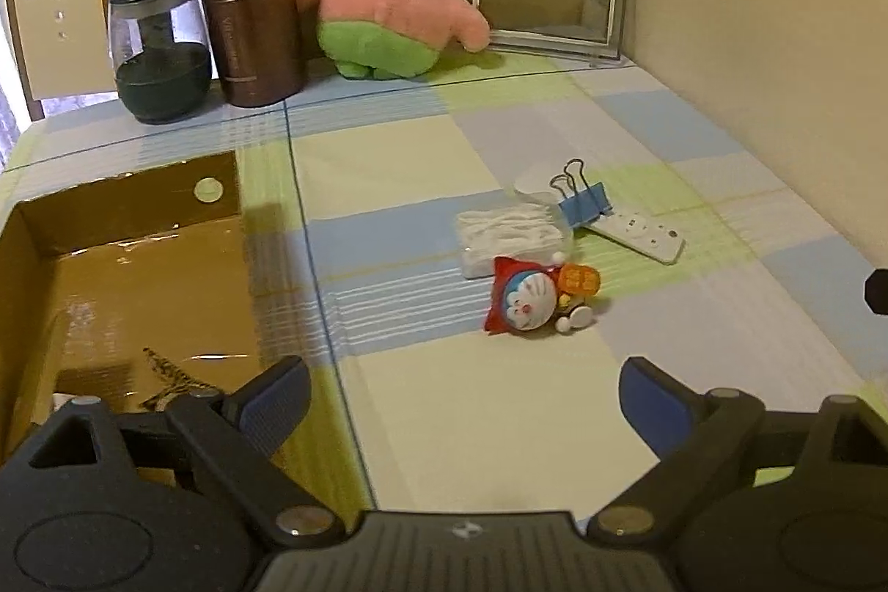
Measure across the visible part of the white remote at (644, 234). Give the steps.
Physical size ~ 7.1 cm
Edges: (601, 215), (681, 252)
Size in the image = sqrt((681 - 601)**2 + (252 - 215)**2) = 88 px
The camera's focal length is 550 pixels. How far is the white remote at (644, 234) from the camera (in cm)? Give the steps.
Distance = focal length * physical size / size in the image = 550 * 7.1 / 88 = 44.4 cm
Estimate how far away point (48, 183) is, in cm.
48.0
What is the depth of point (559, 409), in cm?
31.4
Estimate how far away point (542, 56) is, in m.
0.70
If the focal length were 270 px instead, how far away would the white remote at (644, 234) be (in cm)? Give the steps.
Distance = focal length * physical size / size in the image = 270 * 7.1 / 88 = 21.8 cm
